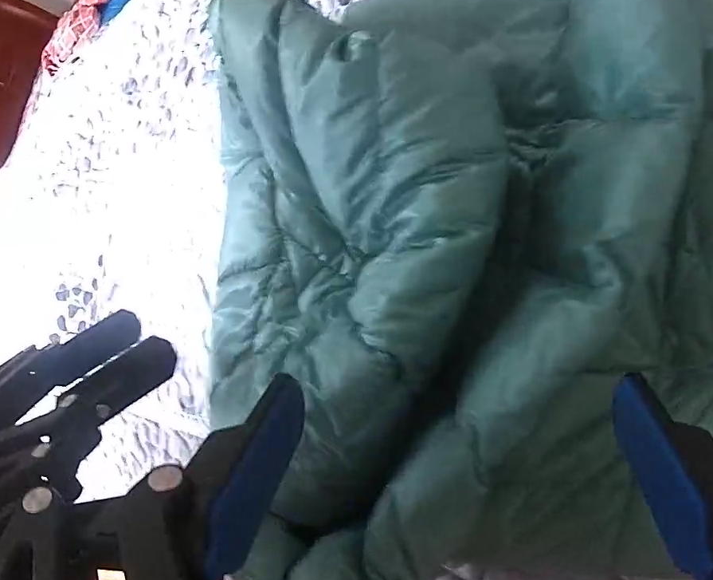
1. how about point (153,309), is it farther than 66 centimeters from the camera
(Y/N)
N
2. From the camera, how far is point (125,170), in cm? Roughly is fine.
50 centimeters
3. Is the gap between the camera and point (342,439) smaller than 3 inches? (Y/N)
N
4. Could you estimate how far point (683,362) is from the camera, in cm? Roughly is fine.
17 centimeters
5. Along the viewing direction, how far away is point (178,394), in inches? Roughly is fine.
16 inches
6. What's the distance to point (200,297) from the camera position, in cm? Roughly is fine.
39 centimeters
